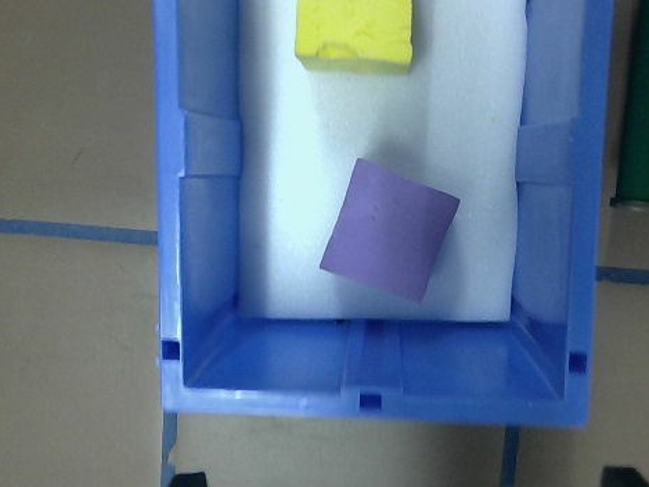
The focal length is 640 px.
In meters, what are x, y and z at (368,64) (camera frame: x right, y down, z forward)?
(0.024, -0.097, 0.348)

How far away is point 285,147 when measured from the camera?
39.2 centimetres

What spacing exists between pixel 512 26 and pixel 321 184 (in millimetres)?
146

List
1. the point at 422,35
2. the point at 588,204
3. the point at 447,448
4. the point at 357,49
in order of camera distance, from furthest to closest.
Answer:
the point at 447,448 > the point at 422,35 > the point at 357,49 > the point at 588,204

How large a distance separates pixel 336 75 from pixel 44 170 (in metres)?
0.21

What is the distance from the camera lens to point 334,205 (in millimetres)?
393

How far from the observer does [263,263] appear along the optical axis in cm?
40.0

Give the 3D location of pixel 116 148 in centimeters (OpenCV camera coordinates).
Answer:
(-13.9, -6.4, 43.8)

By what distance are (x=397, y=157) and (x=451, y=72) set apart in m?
0.06

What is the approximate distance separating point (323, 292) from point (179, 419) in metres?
0.15

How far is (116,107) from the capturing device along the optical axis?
43.5 centimetres

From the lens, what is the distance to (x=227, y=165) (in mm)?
364

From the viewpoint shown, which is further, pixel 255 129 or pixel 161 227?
pixel 255 129

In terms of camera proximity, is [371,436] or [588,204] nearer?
[588,204]

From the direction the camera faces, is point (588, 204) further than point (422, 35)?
No

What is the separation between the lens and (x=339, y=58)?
338mm

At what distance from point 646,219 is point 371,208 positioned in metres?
0.20

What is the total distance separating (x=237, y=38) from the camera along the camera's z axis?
1.270 feet

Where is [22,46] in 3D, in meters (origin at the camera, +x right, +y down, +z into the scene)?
(-0.200, -0.131, 0.436)

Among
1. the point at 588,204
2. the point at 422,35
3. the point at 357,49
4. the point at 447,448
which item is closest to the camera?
the point at 588,204

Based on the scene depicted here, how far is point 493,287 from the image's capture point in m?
0.39

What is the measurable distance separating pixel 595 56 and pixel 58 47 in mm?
337

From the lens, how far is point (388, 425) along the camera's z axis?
17.31 inches
